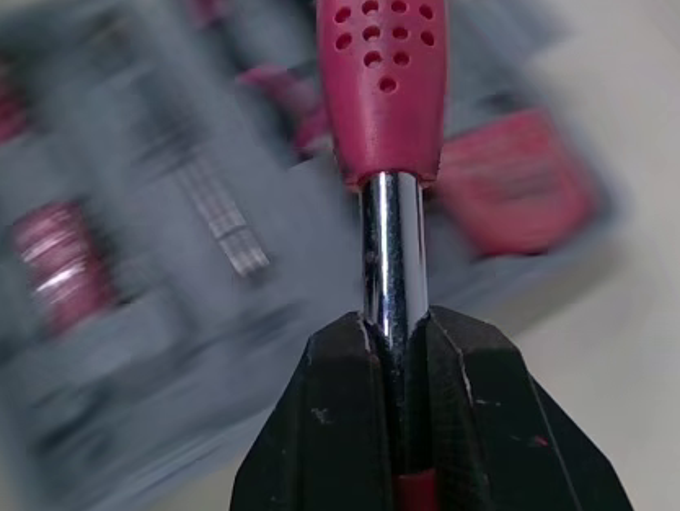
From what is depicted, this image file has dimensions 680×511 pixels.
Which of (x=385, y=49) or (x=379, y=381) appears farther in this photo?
(x=385, y=49)

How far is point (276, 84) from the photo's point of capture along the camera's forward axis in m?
0.272

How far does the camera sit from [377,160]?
0.336ft

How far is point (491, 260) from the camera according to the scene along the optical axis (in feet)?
0.804

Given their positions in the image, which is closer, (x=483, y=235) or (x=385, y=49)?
(x=385, y=49)

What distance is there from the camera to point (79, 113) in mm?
258

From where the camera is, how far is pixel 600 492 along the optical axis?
2.39 inches

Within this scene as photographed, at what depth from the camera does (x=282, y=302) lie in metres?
0.229

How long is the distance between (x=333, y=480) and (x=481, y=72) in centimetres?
25.1

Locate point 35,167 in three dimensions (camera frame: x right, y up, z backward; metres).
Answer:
(-0.116, 0.033, -0.243)

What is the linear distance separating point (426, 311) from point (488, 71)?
21.0cm

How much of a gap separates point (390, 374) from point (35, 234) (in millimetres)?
185

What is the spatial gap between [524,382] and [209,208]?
0.187 meters

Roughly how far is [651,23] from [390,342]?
0.317m

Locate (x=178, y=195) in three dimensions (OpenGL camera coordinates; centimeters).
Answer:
(-6.1, 2.3, -24.3)

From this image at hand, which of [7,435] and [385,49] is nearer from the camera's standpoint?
[385,49]

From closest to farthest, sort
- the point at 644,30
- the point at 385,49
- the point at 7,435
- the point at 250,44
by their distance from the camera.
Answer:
the point at 385,49 → the point at 7,435 → the point at 250,44 → the point at 644,30

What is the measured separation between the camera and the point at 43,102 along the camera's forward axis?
0.846ft

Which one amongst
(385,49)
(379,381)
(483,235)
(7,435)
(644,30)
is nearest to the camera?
(379,381)

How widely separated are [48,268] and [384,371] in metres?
0.175

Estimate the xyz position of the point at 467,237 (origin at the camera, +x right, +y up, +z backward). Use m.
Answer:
(0.048, 0.007, -0.244)

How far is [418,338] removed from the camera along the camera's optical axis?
9.2 centimetres

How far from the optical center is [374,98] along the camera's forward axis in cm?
10.5
